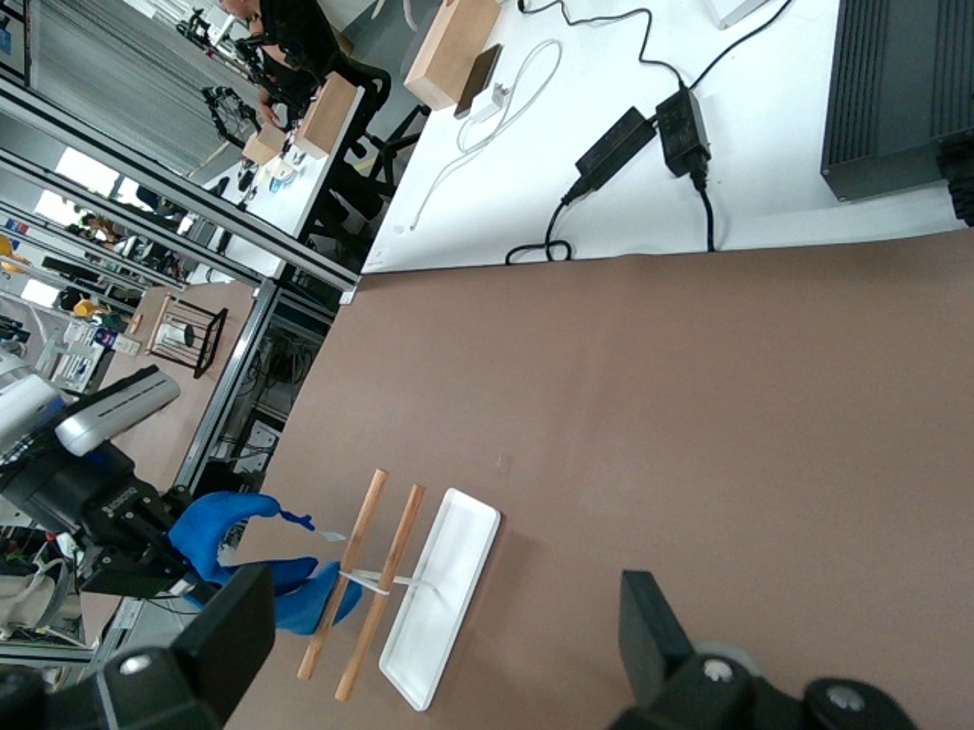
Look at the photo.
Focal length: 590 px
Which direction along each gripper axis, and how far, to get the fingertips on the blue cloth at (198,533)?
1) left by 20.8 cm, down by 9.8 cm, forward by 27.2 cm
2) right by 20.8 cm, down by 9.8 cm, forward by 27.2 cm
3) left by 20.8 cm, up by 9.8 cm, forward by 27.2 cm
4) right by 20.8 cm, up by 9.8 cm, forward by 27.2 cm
1
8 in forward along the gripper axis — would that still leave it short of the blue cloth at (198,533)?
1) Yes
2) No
1
